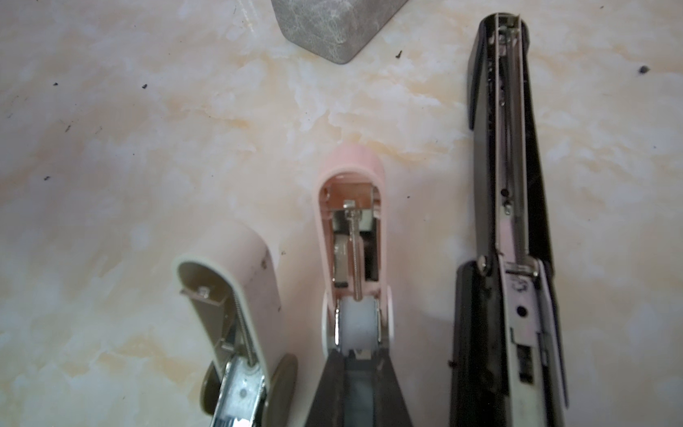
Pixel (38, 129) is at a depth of 211mm.
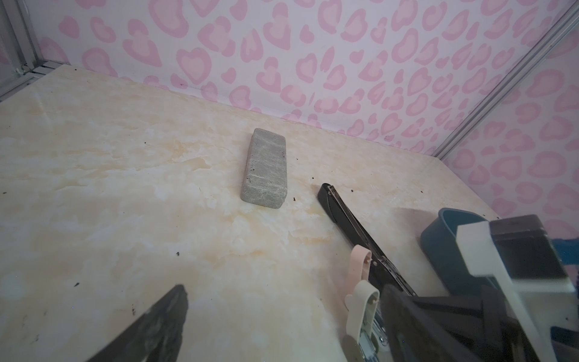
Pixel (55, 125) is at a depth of 287mm.
